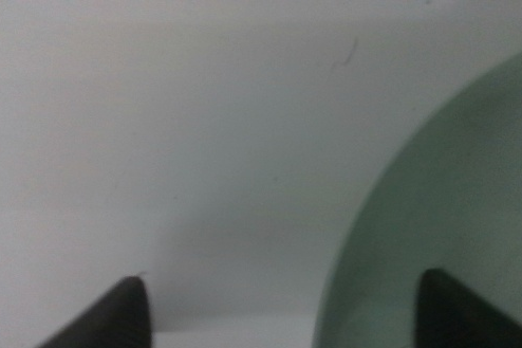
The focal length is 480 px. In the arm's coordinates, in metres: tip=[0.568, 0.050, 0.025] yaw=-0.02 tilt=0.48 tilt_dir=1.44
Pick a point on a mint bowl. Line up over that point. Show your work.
Mint bowl: pixel (479, 190)
Where the gripper would land: (277, 304)
Offset right in the picture ≈ 0.061 m
Offset up in the picture ≈ 0.032 m
Picture right, in the arm's axes = (cos(yaw), sin(yaw)) = (cos(-0.02), sin(-0.02)) = (1.000, -0.020)
Picture up, in the arm's axes = (-sin(yaw), cos(yaw)) = (0.020, 1.000)
Move = offset right * picture right + offset up * picture up = 0.061 * (1.000, -0.020) + 0.032 * (0.020, 1.000) = (0.062, 0.031) m
Goal = tip + move = (0.568, 0.050) + (0.062, 0.031) = (0.630, 0.081) m
Length of the move = sqrt(0.062^2 + 0.031^2) = 0.069 m
Already lined up (within 0.02 m)? 0.069 >= 0.02, so no
